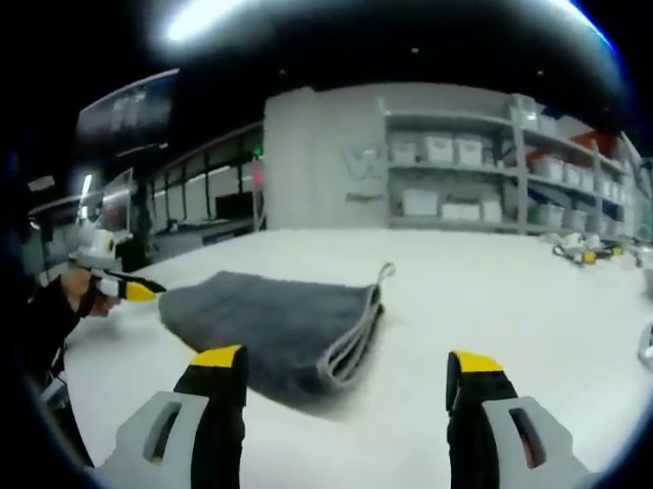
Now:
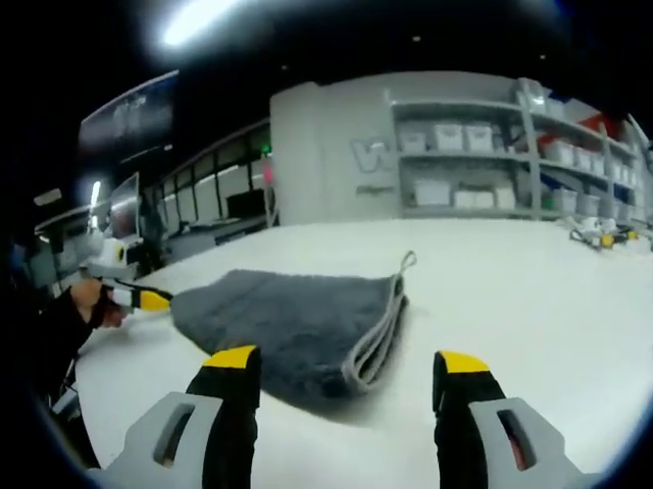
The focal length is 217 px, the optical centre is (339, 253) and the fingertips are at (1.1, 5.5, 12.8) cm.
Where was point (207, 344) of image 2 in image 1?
[194, 341]
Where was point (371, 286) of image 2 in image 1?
[351, 293]
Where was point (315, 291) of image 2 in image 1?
[299, 296]
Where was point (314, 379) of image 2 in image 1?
[293, 376]
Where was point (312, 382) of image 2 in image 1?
[291, 379]
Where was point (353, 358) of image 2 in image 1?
[328, 358]
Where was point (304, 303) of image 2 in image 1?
[288, 306]
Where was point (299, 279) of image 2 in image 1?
[284, 284]
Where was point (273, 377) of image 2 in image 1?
[257, 373]
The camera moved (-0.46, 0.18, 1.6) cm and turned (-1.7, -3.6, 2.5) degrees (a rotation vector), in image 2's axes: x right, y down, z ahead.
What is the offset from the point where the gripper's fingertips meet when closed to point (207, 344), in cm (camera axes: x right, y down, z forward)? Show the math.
Match in image 1: (194, 341)
Lens distortion: too large to triangulate
Estimated depth ≈ 19.6 cm
Right of the camera ≈ -15.0 cm
Down from the camera ≈ 10.3 cm
From the fingertips = (right, down, depth) - fingertips = (-15.0, 10.3, 19.6) - (1.1, 5.5, 12.8) = (-16.1, 4.8, 6.8) cm
Between the fingers? no
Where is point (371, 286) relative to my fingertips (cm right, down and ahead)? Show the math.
Match in image 1: (351, 293)
Lens distortion: small
Without the rotation = (351, 293) rotated by (1.7, 3.6, -2.5) degrees = (366, 286)
Disparity in x = 366 - 371 = -5 px, too small to triangulate
Estimated depth ≈ 26.8 cm
Right of the camera = (x - centre x) × depth / focal length = (371 - 339) × 26.8 / 217 = 4.0 cm
Down from the camera = (y - centre y) × depth / focal length = (286 - 253) × 26.8 / 217 = 4.1 cm
From the fingertips = (right, down, depth) - fingertips = (4.0, 4.1, 26.8) - (1.1, 5.5, 12.8) = (2.9, -1.4, 14.0) cm
Between the fingers? no
